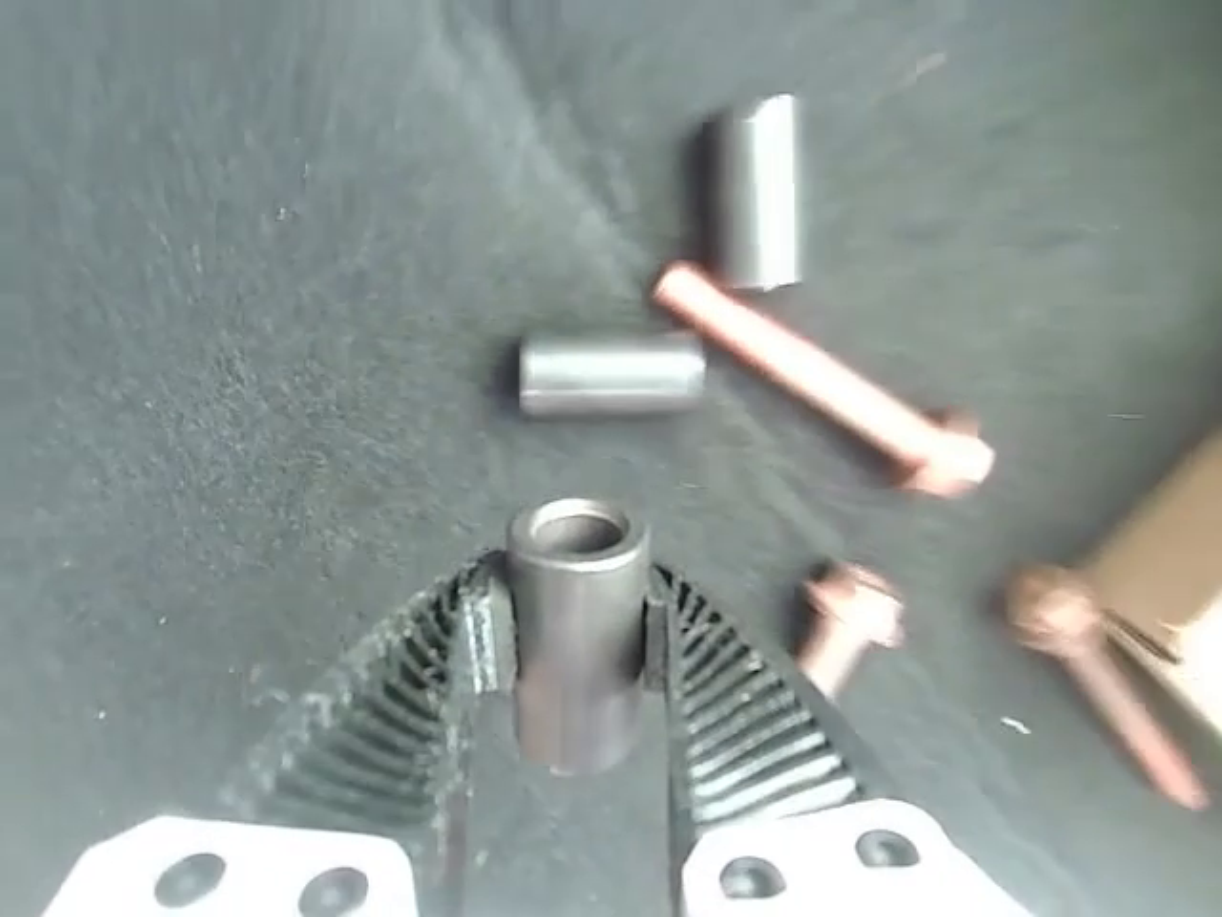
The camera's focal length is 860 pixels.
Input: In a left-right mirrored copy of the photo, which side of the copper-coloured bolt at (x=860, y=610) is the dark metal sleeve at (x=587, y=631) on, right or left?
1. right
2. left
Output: 1
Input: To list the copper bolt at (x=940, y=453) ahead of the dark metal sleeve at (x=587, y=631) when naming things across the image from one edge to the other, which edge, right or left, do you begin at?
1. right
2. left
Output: 1
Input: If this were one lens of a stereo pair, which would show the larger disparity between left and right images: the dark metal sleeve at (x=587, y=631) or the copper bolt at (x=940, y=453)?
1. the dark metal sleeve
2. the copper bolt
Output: 1
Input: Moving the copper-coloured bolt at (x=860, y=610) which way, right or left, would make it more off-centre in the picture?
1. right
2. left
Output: 1
